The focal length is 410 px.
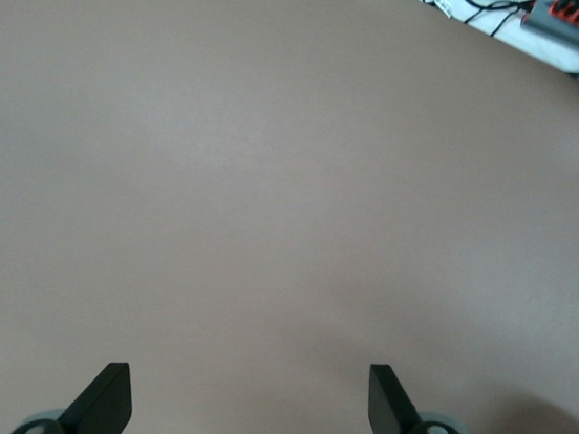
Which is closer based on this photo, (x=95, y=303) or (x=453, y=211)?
(x=453, y=211)

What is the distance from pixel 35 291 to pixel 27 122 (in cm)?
25.7

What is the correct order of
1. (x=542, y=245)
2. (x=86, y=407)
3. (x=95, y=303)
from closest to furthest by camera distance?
1. (x=86, y=407)
2. (x=542, y=245)
3. (x=95, y=303)

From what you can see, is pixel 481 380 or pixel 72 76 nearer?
pixel 481 380

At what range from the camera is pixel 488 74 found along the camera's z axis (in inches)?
21.76

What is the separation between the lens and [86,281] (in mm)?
590

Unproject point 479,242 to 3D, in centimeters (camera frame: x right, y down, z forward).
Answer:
(25.4, 3.5, 55.0)

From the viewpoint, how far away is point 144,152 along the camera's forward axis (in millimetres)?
586

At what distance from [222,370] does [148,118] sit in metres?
0.379

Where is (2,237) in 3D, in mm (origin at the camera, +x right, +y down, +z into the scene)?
(-439, 31, 600)

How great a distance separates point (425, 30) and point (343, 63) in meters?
0.116

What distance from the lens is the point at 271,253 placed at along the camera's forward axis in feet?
1.870

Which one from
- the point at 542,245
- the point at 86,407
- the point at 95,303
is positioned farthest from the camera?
the point at 95,303

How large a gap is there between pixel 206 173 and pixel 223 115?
8.5 cm

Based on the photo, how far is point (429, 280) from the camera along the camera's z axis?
0.553m

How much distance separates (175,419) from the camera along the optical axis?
57.7cm

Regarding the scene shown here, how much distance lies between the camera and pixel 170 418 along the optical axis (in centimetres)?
57.7

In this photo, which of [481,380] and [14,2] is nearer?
[481,380]

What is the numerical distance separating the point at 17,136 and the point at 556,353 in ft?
2.706

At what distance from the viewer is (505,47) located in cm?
55.3

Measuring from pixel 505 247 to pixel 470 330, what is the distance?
12.0cm

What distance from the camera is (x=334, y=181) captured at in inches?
22.25

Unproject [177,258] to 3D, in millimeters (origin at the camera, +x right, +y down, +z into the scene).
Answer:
(-161, 60, 580)
